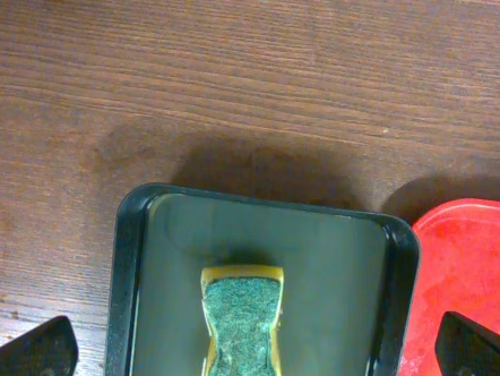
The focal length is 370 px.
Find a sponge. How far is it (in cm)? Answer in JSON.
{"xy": [243, 330], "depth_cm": 24.1}
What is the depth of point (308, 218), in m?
0.262
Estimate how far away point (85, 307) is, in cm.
27.6
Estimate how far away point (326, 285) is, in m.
0.266
